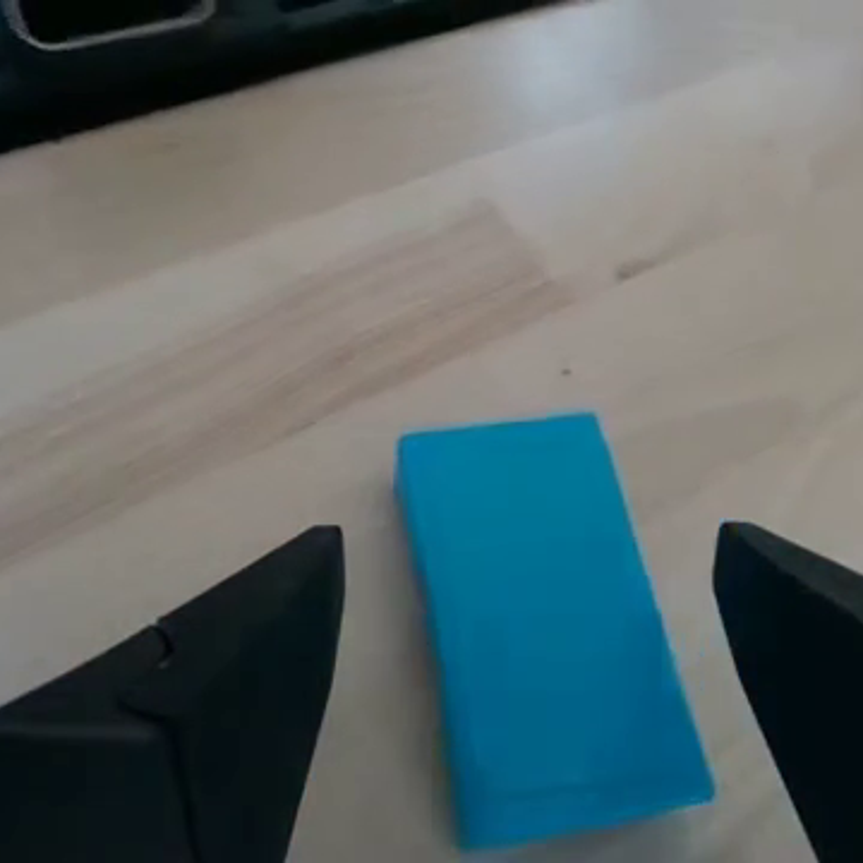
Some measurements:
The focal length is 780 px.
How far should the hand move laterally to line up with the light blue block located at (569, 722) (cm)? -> 0.4cm to the right.
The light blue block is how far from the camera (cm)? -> Approximately 10.9cm.
